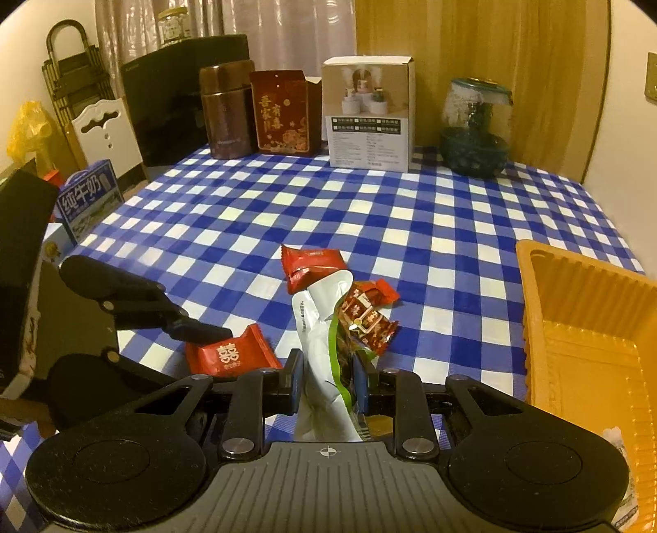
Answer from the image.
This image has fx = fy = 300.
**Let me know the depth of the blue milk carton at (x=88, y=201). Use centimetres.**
66.8

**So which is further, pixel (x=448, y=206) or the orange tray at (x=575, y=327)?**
pixel (x=448, y=206)

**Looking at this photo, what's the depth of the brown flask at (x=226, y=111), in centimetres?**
48.7

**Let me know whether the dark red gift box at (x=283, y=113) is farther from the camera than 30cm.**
yes

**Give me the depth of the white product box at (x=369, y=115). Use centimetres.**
41.2

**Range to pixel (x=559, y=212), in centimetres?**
37.5

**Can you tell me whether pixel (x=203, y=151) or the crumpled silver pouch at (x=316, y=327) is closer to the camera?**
crumpled silver pouch at (x=316, y=327)

